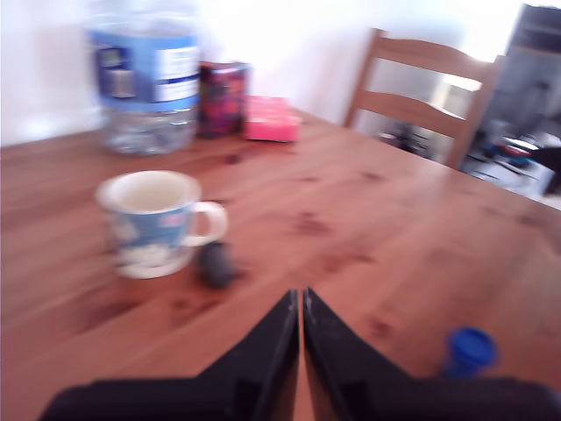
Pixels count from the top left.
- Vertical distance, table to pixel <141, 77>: 11.1 centimetres
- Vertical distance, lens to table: 27.3 centimetres
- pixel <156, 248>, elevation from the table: 2.9 centimetres
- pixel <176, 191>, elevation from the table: 5.4 centimetres
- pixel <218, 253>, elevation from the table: 2.5 centimetres
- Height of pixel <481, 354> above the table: 3.9 centimetres
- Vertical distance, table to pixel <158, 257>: 1.7 centimetres
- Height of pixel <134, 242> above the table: 3.5 centimetres
